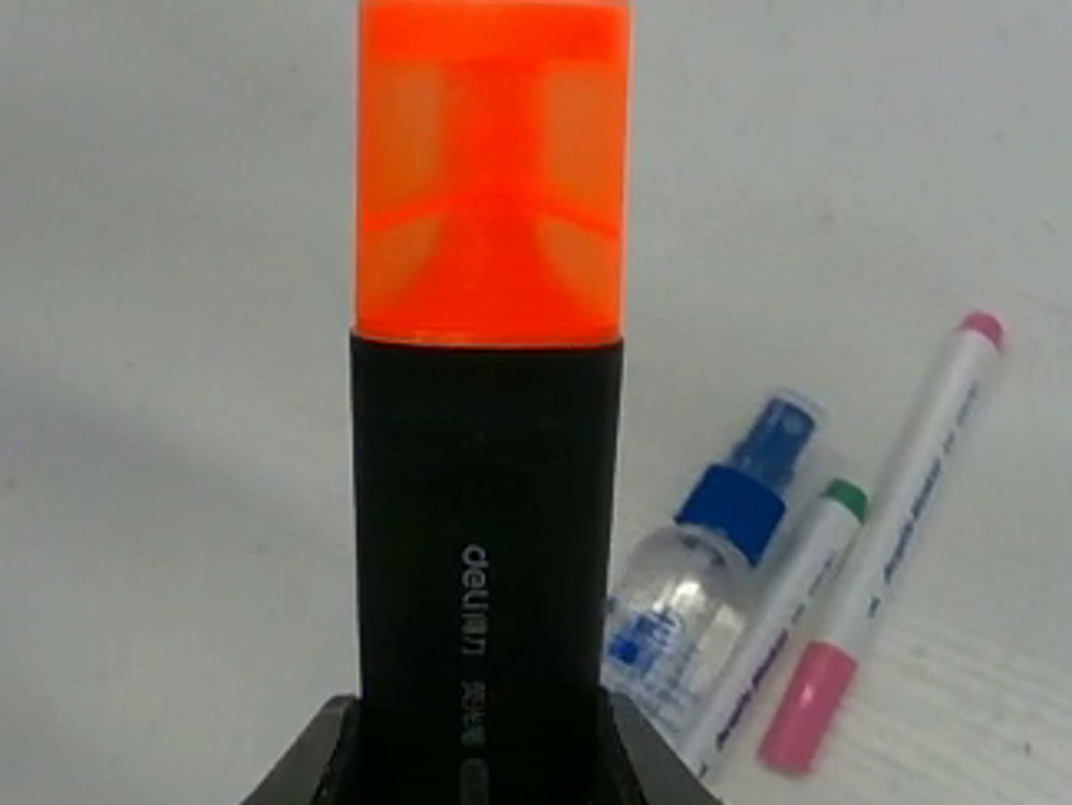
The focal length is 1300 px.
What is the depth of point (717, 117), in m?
0.36
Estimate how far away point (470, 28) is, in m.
0.11
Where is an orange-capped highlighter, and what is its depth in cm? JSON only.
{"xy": [493, 94], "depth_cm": 11.3}
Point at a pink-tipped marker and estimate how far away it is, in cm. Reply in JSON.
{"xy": [964, 371], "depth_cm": 31.7}
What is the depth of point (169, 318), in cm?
38.8
